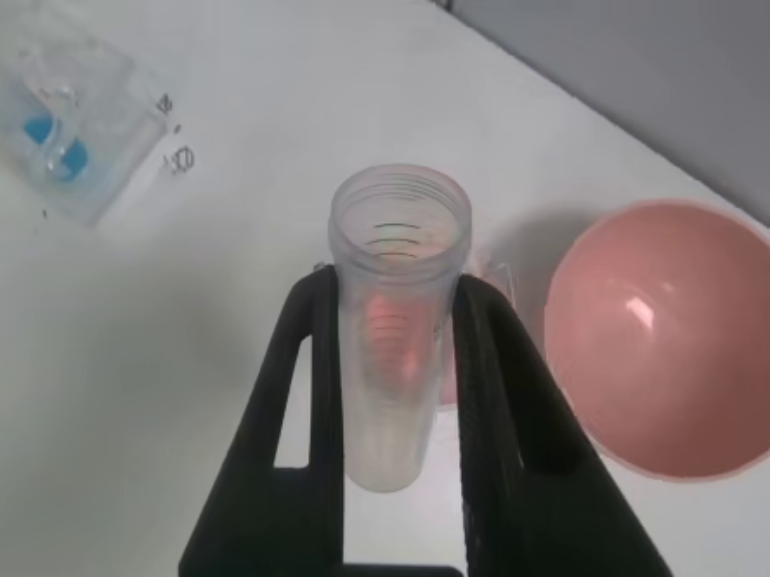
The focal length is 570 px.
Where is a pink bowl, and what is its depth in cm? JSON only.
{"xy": [682, 326], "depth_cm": 34.8}
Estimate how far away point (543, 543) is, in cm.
6.9
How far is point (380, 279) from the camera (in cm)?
11.6
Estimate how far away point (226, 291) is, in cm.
35.3
